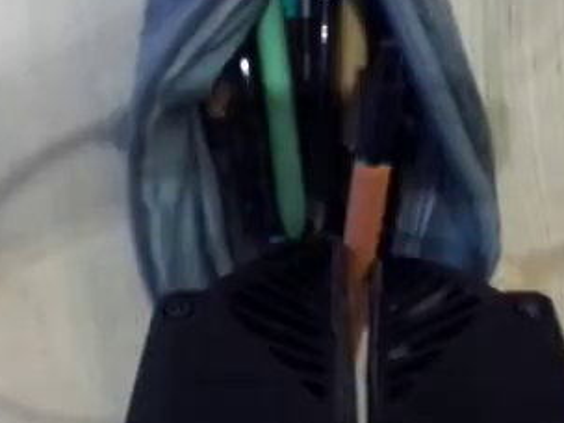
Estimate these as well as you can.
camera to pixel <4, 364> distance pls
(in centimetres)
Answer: approx. 29.8 cm
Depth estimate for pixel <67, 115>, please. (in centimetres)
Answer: approx. 28.0 cm
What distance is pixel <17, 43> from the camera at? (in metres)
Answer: approx. 0.275 m
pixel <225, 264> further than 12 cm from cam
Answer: yes
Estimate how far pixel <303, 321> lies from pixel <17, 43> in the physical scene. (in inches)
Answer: approx. 7.1 in
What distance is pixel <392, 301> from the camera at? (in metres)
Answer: approx. 0.168 m
